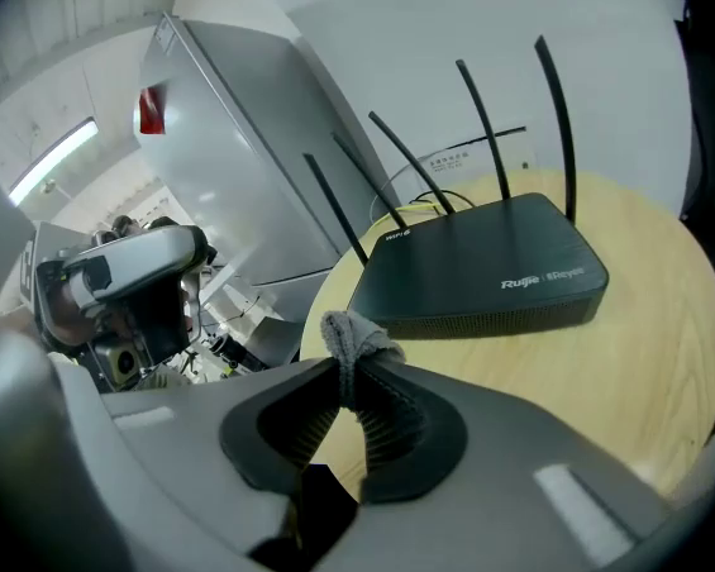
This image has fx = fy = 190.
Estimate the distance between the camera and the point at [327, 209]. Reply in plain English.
About 478 mm.
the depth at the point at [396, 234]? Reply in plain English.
The point at [396, 234] sits about 276 mm away.
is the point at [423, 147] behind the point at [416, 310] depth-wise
yes
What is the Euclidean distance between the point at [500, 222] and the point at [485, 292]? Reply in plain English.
About 103 mm apart.
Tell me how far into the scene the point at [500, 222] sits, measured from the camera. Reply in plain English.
Its depth is about 177 mm.
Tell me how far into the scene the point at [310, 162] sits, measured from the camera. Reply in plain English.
Somewhere near 216 mm.
